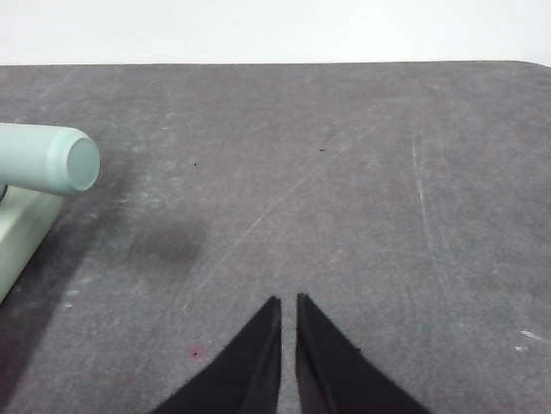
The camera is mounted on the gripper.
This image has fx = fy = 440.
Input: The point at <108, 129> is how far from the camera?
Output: 491 millimetres
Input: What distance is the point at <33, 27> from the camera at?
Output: 655 millimetres
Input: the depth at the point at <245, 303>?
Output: 280 millimetres
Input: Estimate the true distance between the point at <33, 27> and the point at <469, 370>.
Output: 708 millimetres
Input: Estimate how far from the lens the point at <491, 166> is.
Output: 421 millimetres
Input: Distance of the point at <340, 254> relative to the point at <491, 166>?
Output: 202 millimetres
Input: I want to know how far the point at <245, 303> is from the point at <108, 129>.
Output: 303 millimetres
